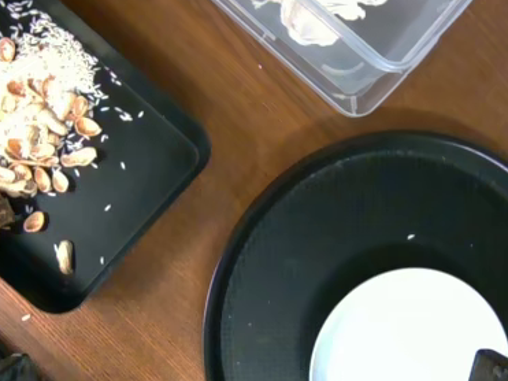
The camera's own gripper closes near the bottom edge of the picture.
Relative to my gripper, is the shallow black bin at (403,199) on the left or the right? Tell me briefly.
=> Right, no doubt.
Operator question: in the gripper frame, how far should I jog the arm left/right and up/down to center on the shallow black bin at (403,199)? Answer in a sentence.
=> Shift 13.4 cm to the right and 9.1 cm down.
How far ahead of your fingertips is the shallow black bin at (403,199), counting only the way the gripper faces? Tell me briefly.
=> Still 30.5 cm.
